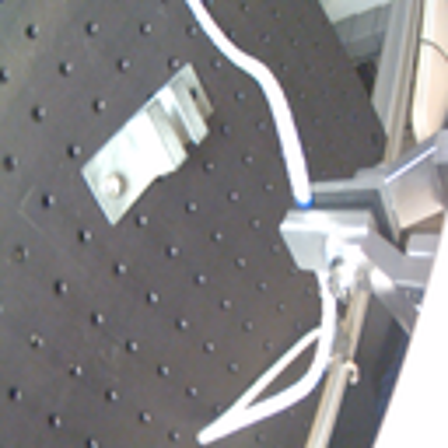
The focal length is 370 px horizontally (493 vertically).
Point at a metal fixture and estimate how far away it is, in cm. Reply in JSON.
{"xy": [152, 145], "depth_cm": 19.6}
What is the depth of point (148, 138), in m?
0.195
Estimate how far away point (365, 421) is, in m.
0.403
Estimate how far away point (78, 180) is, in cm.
18.8
